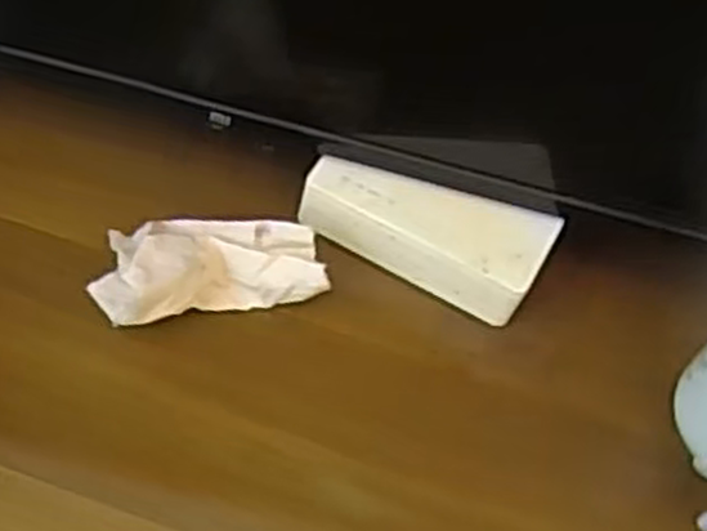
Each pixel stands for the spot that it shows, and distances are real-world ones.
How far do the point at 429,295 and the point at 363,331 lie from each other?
0.148 feet

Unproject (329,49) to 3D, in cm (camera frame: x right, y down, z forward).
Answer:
(-2.6, -19.7, 93.6)

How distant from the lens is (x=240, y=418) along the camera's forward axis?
1.631 ft

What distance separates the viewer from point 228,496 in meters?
0.472

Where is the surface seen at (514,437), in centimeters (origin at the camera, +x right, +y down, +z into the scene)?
(8.1, 8.9, 52.2)

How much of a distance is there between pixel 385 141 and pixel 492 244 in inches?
3.16

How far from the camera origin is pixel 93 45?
85.6 centimetres

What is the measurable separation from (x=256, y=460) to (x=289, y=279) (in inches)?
3.82

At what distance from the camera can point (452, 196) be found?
0.556 m

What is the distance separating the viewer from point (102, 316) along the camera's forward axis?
0.513 meters

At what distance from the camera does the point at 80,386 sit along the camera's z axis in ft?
1.601

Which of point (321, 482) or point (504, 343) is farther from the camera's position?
point (504, 343)

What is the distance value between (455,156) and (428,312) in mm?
85

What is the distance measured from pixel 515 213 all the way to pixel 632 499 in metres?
0.160

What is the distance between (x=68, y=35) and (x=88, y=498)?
50.1 centimetres

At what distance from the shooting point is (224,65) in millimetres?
601

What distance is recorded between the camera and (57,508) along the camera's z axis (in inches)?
17.74

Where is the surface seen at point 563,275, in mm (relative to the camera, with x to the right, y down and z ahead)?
(115, 7, 582)

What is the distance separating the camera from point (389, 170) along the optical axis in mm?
559

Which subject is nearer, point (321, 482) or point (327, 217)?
point (321, 482)
